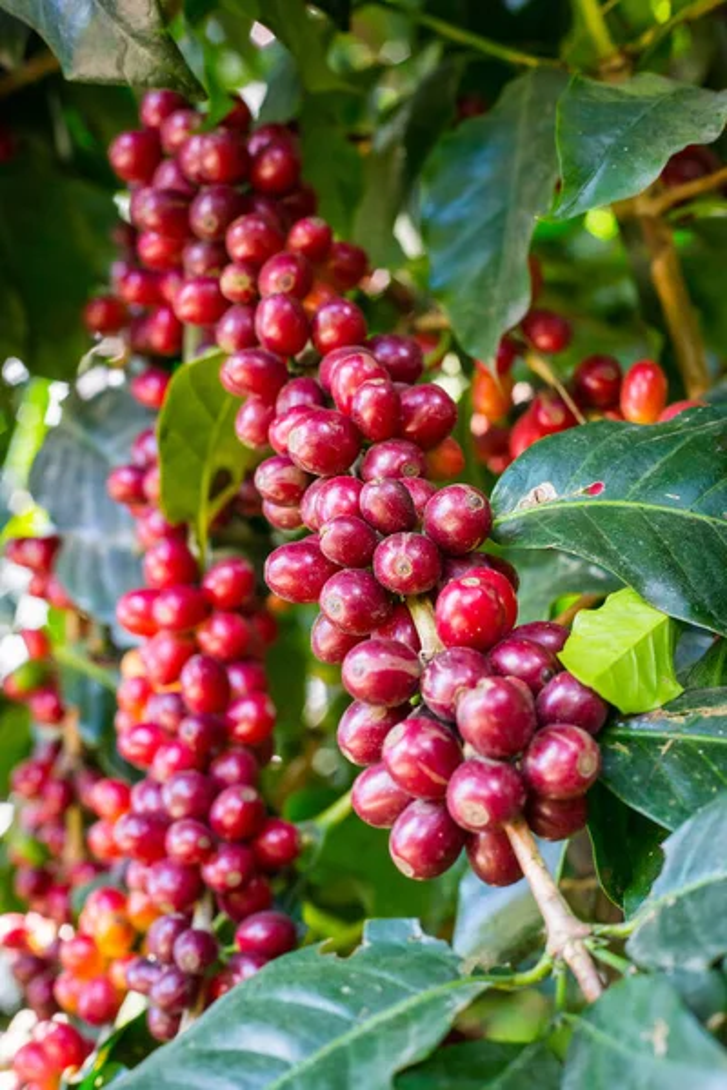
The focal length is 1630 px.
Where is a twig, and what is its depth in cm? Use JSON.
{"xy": [675, 298], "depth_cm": 47.4}
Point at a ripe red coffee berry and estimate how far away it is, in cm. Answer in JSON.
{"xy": [497, 716], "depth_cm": 29.2}
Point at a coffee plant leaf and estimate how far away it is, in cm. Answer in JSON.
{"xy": [491, 211], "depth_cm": 43.4}
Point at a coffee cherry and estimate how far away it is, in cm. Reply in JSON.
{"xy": [426, 840], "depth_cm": 30.1}
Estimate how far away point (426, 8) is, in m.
0.49
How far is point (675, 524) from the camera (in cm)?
32.9
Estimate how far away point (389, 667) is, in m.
0.31
